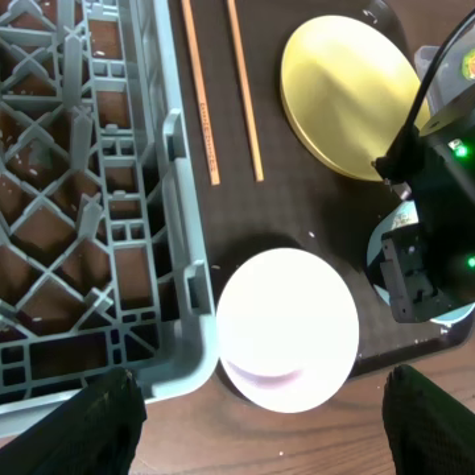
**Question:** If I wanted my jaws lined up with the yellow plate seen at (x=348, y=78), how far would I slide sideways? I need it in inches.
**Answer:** right: 3.8 inches

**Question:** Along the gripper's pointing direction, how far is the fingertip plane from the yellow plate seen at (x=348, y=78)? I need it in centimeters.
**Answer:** approx. 41.2 centimeters

